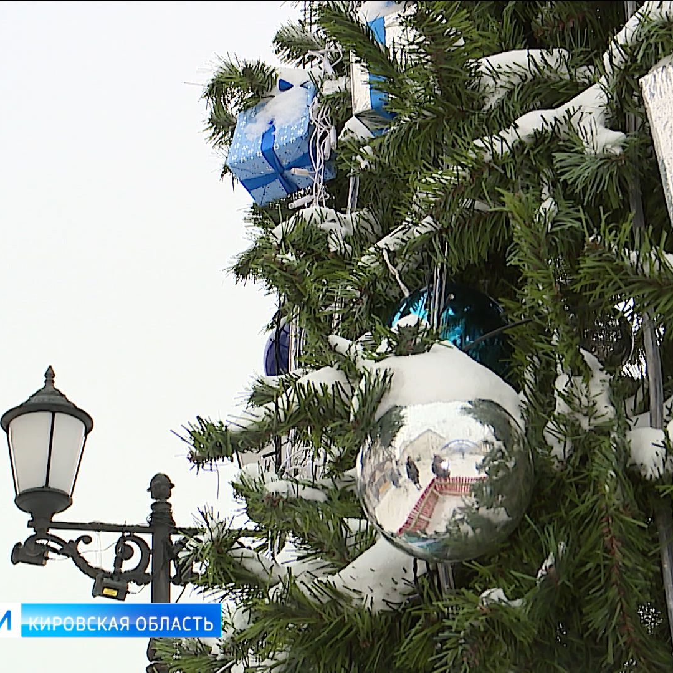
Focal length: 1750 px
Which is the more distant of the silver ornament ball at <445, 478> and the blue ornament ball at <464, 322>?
The blue ornament ball.
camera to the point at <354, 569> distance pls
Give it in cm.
231.5 centimeters.
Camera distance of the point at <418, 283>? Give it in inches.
98.8 inches.
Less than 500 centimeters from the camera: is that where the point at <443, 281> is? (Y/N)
Y.
